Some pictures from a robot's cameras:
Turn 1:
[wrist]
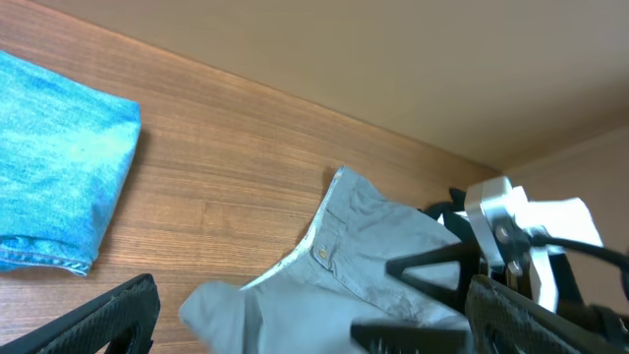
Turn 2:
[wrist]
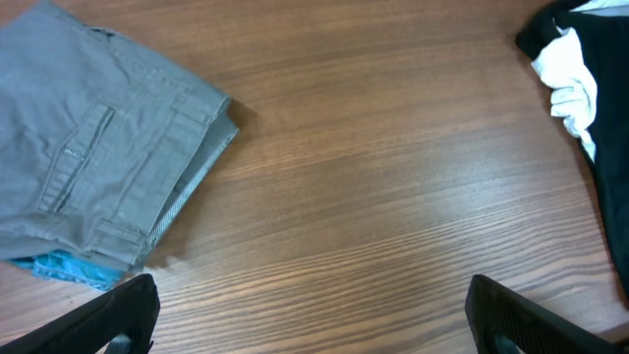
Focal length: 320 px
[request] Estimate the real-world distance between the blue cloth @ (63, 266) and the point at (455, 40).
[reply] Taking depth into account, the blue cloth @ (63, 266) and the point at (455, 40) are 24.6 inches apart.
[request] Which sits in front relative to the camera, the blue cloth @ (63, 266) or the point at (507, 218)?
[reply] Comparing the blue cloth @ (63, 266) with the point at (507, 218), the nearer to the camera is the blue cloth @ (63, 266).
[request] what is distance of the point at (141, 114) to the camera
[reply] The distance from the camera to the point at (141, 114) is 13.9 inches.
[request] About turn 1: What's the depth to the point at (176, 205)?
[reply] Relative to the camera, the point at (176, 205) sits at a depth of 17.3 inches.
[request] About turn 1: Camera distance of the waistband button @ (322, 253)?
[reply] The depth at the waistband button @ (322, 253) is 20.5 inches.
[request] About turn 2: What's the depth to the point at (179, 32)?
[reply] Looking through the camera, the point at (179, 32) is about 18.2 inches away.
